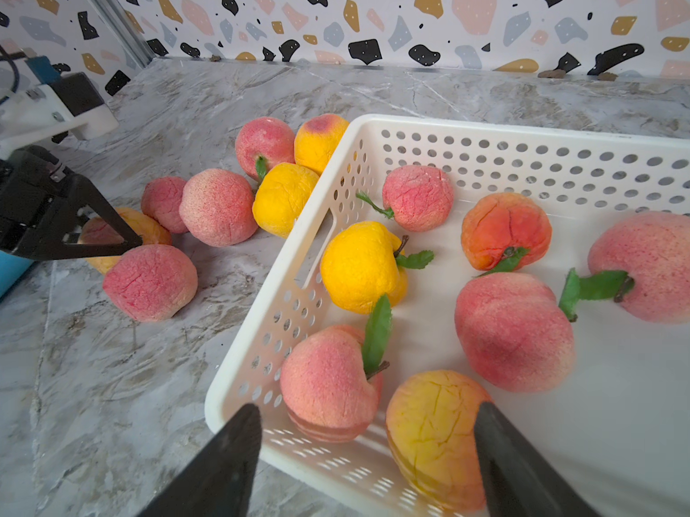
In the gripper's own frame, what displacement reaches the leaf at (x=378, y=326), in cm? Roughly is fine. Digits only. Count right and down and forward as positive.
1, 5, 10
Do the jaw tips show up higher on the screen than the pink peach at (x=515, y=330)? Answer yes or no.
No.
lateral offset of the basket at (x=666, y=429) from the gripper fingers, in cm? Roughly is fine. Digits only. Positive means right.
19
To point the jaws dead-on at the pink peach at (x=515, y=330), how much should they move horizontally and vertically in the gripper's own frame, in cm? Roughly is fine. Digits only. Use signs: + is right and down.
9, 3
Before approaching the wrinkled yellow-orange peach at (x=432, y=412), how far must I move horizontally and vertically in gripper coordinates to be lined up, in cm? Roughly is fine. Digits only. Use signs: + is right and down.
3, 6
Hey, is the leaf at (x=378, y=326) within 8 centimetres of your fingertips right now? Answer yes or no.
No.
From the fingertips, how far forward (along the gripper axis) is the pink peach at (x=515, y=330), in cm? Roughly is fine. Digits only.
8
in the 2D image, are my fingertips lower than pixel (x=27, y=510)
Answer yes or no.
No.
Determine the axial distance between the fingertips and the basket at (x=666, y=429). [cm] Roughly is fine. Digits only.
6
